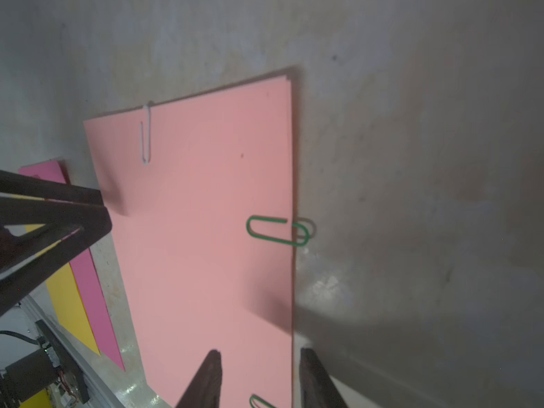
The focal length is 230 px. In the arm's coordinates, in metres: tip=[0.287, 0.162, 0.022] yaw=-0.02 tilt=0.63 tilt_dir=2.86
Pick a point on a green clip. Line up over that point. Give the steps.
Green clip: pixel (265, 403)
Spot straight below the gripper: (276, 339)
Error right in the image: about -0.006 m
Error up in the image: about -0.042 m
Image right, in the arm's axes = (cos(yaw), sin(yaw)) = (cos(-0.02), sin(-0.02)) = (1.000, -0.020)
Image up, in the arm's axes = (-sin(yaw), cos(yaw)) = (0.020, 1.000)
Move = error right * image right + error up * image up = -0.006 * (1.000, -0.020) + (-0.042) * (0.020, 1.000) = (-0.007, -0.042) m
Goal = tip + move = (0.287, 0.162) + (-0.007, -0.042) = (0.280, 0.120) m
Distance to move = sqrt((-0.007)^2 + (-0.042)^2) = 0.043 m
Already lined up (within 0.02 m)? 0.043 >= 0.02, so no
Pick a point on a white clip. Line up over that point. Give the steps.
White clip: pixel (146, 133)
Spot straight below the gripper: (276, 339)
Error right in the image: about -0.077 m
Error up in the image: about 0.080 m
Image right, in the arm's axes = (cos(yaw), sin(yaw)) = (cos(-0.02), sin(-0.02)) = (1.000, -0.020)
Image up, in the arm's axes = (-sin(yaw), cos(yaw)) = (0.020, 1.000)
Move = error right * image right + error up * image up = -0.077 * (1.000, -0.020) + 0.080 * (0.020, 1.000) = (-0.075, 0.082) m
Goal = tip + move = (0.287, 0.162) + (-0.075, 0.082) = (0.212, 0.244) m
Distance to move = sqrt((-0.075)^2 + 0.082^2) = 0.111 m
Already lined up (within 0.02 m)? 0.111 >= 0.02, so no
